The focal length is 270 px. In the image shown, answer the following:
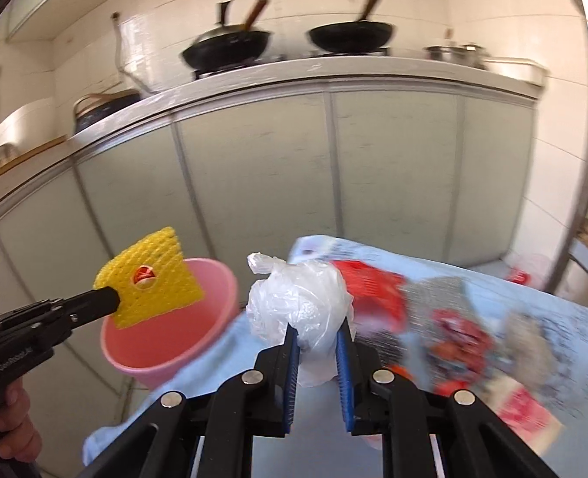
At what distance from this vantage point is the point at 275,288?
125 mm

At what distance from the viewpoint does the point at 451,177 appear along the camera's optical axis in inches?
28.15

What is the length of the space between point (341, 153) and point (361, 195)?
13.9 centimetres

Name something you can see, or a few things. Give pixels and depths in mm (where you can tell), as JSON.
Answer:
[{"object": "net", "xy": [150, 283]}, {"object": "crumpled white plastic bag", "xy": [300, 301], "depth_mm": 116}, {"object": "light blue tablecloth", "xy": [576, 340]}]

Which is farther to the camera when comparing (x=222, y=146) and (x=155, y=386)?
(x=222, y=146)

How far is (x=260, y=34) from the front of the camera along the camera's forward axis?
0.67m

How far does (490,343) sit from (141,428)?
237 mm

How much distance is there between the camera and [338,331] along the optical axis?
0.10 meters

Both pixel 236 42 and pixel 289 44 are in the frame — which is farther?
pixel 289 44

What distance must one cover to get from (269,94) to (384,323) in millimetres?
571

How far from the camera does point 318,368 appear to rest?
114 millimetres

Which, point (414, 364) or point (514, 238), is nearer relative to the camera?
point (414, 364)

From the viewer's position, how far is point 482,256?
0.90 metres

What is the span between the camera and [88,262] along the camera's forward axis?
654mm

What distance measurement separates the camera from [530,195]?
2.363ft

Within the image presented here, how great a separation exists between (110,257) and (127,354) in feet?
1.98

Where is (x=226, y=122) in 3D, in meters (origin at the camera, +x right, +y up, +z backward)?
(-0.173, 0.293, -0.615)

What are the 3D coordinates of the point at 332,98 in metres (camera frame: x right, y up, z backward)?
(0.089, 0.351, -0.598)
